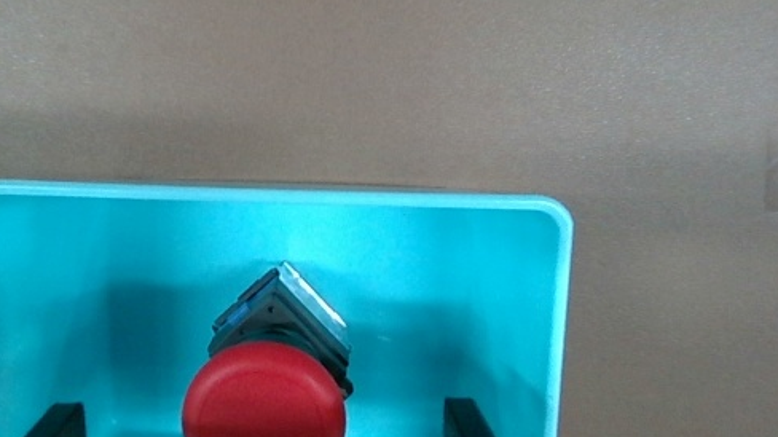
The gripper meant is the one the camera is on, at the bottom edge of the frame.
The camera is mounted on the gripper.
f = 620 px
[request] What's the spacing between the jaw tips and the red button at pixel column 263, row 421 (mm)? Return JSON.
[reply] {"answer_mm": 23}
